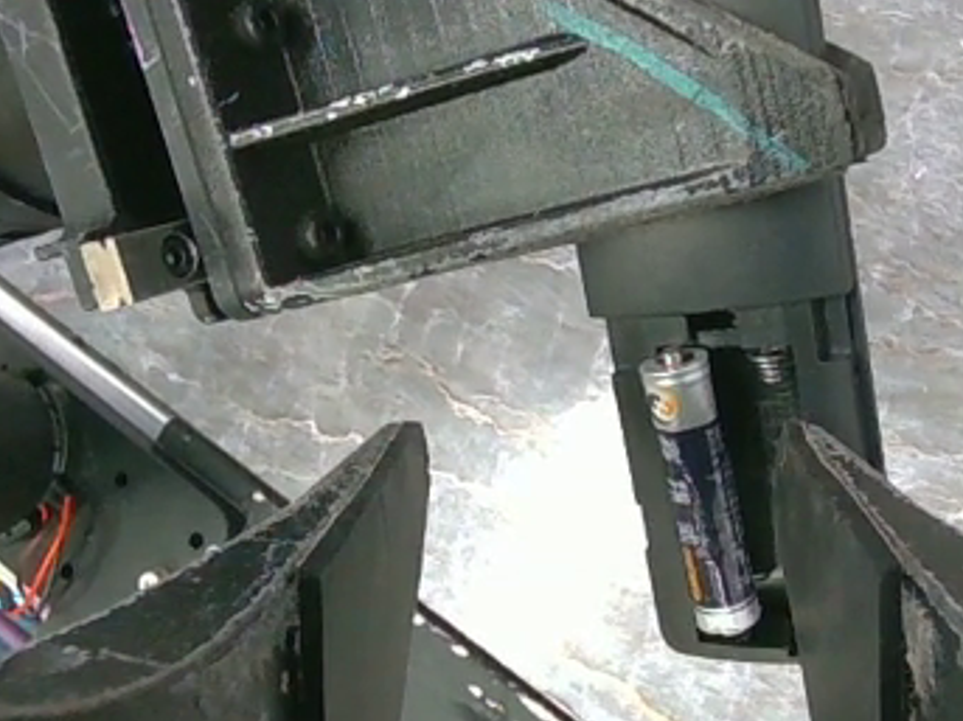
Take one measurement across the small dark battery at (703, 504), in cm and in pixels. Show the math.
True size ≈ 4.3 cm
Opposite edges: (671, 349), (731, 635)
Size in the image = √((731 − 671)² + (635 − 349)²) = 292 px
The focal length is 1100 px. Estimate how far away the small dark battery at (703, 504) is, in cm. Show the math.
Distance from the camera = focal length × true size / size in the image = 1100 × 4.3 / 292 = 16.2 cm
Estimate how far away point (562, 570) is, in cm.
36.4
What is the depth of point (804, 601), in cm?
13.3
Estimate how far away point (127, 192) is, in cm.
15.0
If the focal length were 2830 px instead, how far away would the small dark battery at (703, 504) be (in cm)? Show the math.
Distance from the camera = focal length × true size / size in the image = 2830 × 4.3 / 292 = 41.7 cm
